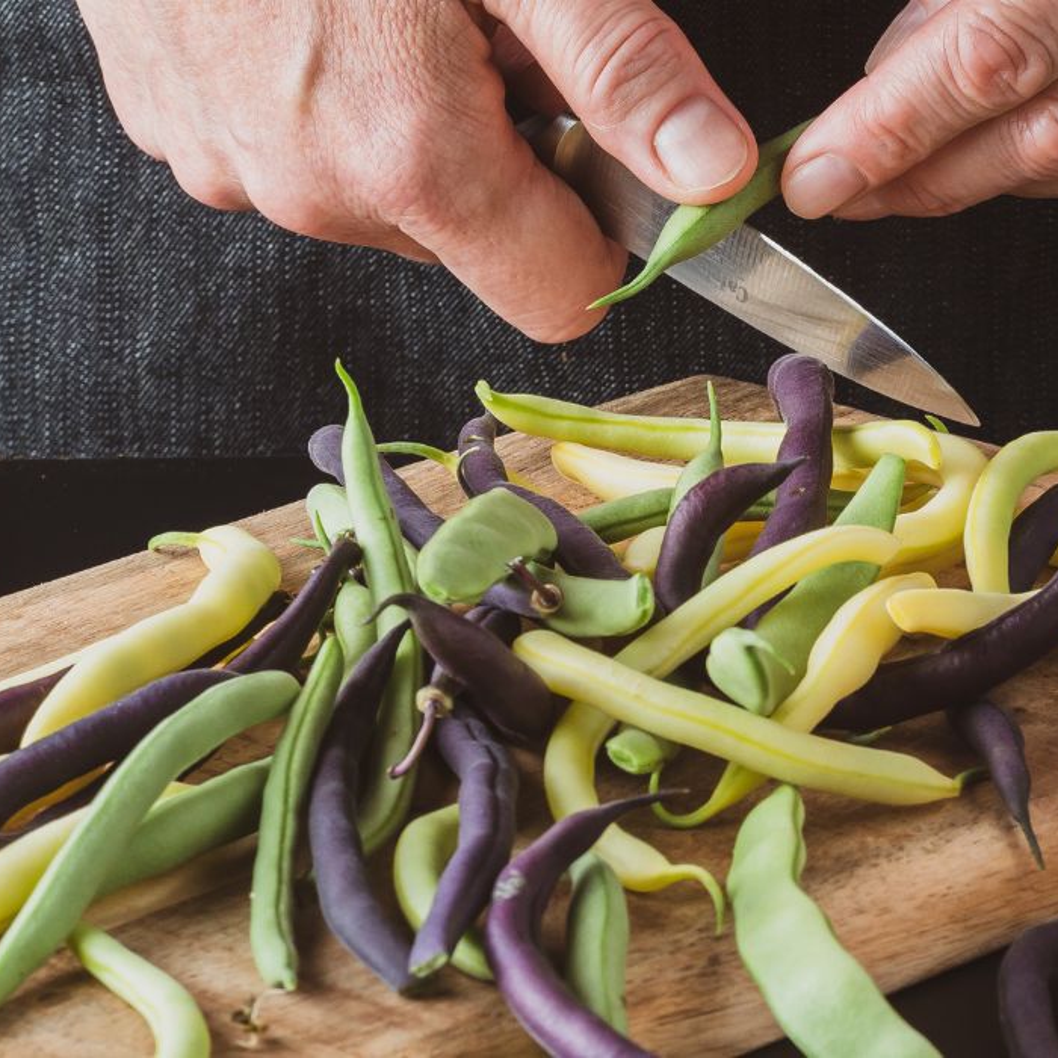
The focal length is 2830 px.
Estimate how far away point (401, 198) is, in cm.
67.0
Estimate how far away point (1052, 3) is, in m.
0.614
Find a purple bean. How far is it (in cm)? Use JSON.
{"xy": [0, 806], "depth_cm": 53.9}
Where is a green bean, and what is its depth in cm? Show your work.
Pixel: (384, 585)
Endpoints: (340, 365), (395, 832)
Apparent size = √((395 - 340)² + (832 - 365)²) = 470 px
True size ≈ 10.0 cm
Depth = focal length × true size / apparent size = 2830 × 10.0 / 470 = 60.2 cm
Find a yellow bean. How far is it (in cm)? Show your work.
Pixel: (730, 729)
Endpoints: (513, 649), (959, 794)
Apparent size = √((959 - 513)² + (794 - 649)²) = 469 px
True size ≈ 9.1 cm
Depth = focal length × true size / apparent size = 2830 × 9.1 / 469 = 54.9 cm
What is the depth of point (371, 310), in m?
0.842
